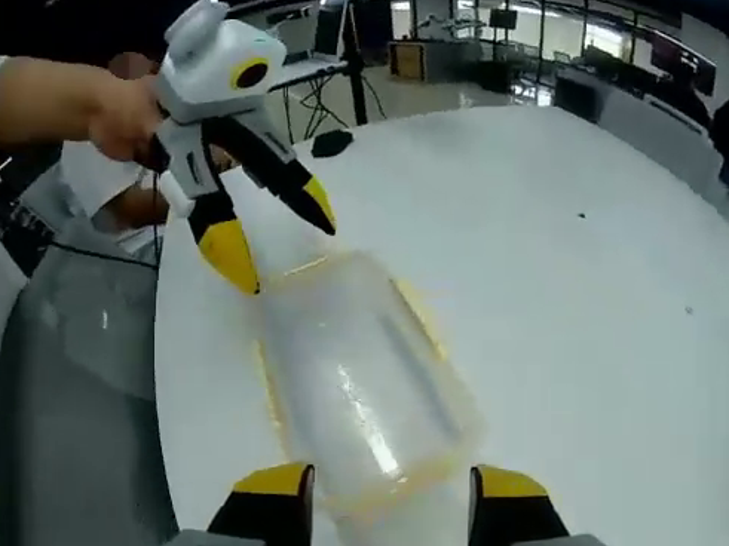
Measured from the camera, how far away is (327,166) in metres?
0.53

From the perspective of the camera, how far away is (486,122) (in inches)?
25.87

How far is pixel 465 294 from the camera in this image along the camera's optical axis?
0.976ft

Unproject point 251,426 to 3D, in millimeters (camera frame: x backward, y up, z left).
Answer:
(-226, -125, 97)

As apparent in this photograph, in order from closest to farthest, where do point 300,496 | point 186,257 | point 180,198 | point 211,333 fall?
1. point 300,496
2. point 180,198
3. point 211,333
4. point 186,257

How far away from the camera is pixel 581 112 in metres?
2.90

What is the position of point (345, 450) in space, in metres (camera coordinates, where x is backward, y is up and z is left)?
(-0.207, -0.131, 0.016)

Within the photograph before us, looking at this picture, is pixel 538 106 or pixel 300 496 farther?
pixel 538 106

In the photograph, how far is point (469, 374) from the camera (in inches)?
9.34

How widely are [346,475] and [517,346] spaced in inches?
7.15

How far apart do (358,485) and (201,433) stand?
0.15 m

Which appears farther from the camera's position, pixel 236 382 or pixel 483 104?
pixel 483 104

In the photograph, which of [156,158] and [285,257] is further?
[285,257]

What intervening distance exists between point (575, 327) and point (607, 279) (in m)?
0.10

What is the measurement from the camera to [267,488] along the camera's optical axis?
2.97 inches

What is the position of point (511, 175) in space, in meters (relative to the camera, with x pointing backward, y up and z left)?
(-0.460, 0.168, -0.237)

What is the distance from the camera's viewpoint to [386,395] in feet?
0.77

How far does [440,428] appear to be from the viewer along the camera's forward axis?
21.0cm

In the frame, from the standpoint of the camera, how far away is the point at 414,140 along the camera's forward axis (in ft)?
1.91

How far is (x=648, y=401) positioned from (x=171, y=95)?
0.45 m

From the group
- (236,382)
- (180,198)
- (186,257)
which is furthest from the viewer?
(186,257)

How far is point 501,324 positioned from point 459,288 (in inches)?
2.23

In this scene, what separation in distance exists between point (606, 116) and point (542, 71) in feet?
15.04
